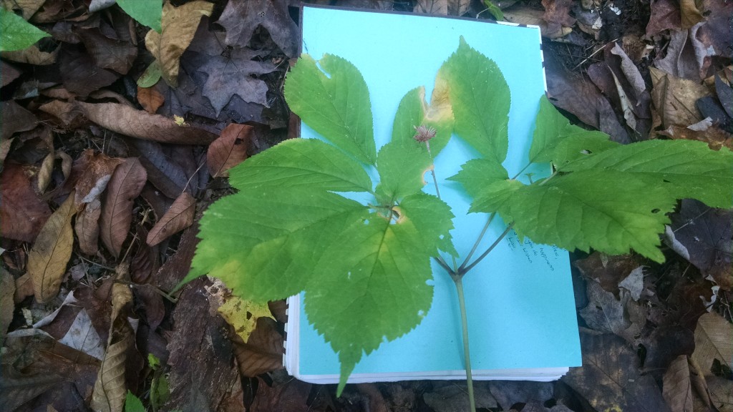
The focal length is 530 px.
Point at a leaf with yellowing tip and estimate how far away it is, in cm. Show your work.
Pixel: (51, 252)
Endpoints: (38, 300), (71, 192)
Span in the image = √((71 - 38)² + (300 - 192)²) = 113 px
Physical span ≈ 9.7 cm
Distance from the camera = focal length · physical span / span in the image = 530 · 9.7 / 113 = 45.5 cm
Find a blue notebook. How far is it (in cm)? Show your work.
Pixel: (510, 270)
Endpoints: (416, 16), (481, 376)
Span in the image = √((481 - 416)² + (376 - 16)²) = 366 px
Physical span ≈ 30.6 cm
Distance from the camera = focal length · physical span / span in the image = 530 · 30.6 / 366 = 44.3 cm
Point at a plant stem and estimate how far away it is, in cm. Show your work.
Pixel: (487, 252)
Endpoints: (459, 275), (513, 225)
Span in the image = √((513 - 459)² + (275 - 225)²) = 74 px
Physical span ≈ 5.5 cm
Distance from the camera = focal length · physical span / span in the image = 530 · 5.5 / 74 = 39.4 cm
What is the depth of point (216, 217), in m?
0.308
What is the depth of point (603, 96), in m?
0.516
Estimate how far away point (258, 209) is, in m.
0.317
